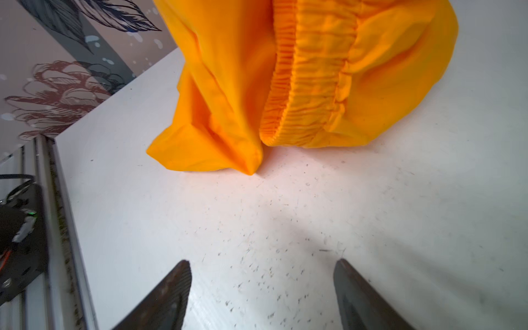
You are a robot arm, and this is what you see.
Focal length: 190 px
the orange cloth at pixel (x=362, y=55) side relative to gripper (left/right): right
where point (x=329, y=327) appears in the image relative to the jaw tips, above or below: below
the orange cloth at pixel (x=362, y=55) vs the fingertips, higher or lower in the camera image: higher
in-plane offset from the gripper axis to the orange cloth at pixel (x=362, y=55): right by 6.1 cm, up by 9.1 cm
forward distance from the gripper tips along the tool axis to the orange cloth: 6.4 cm
